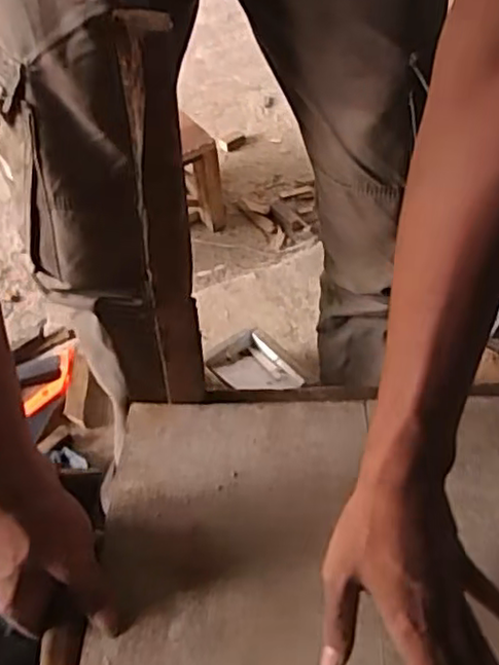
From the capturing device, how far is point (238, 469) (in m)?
0.540

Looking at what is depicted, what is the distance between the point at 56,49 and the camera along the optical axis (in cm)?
50.0

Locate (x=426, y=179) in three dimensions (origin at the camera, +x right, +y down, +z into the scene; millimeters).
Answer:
(94, -81, 325)

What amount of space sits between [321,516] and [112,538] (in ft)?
0.500

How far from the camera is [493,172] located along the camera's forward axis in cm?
29.9

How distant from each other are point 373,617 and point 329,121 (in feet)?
1.273

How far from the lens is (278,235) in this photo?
1.336 metres

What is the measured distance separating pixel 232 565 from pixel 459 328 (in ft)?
0.846

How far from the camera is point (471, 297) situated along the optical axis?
0.333 metres

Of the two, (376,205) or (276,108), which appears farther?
(276,108)

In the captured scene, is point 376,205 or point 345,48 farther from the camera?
point 376,205

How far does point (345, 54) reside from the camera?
495mm

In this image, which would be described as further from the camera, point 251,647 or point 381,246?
point 381,246

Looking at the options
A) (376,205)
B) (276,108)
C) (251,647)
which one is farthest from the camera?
(276,108)

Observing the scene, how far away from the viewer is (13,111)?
54.7 cm

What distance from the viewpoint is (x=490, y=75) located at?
0.283m

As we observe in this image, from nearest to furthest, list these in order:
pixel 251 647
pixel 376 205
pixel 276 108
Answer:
pixel 251 647
pixel 376 205
pixel 276 108

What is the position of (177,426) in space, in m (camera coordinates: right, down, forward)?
(-0.053, 0.075, 0.568)

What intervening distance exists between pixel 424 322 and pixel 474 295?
0.032 metres

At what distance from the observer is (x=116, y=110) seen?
0.522m

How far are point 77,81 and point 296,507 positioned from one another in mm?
368

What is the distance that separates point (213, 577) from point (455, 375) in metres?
0.241

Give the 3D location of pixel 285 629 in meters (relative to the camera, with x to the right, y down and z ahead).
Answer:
(0.030, 0.201, 0.462)
